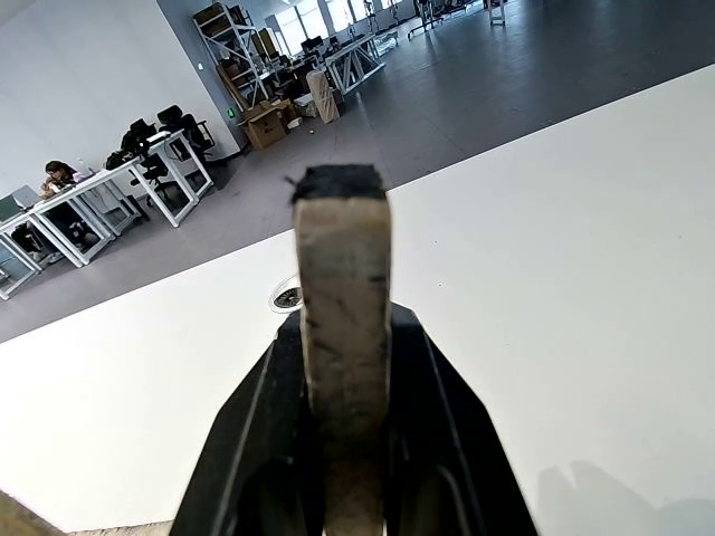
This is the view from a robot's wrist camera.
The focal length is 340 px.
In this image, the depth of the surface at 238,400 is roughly six centimetres.
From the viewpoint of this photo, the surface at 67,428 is twenty-eight centimetres away.
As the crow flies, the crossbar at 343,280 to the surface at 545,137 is thirty-eight centimetres.
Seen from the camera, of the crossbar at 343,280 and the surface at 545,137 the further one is the surface at 545,137.
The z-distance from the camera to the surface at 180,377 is twenty-seven centimetres.
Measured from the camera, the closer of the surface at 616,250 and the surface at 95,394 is the surface at 616,250.
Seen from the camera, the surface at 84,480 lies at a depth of twenty-two centimetres.
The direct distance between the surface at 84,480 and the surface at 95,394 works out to ten centimetres.
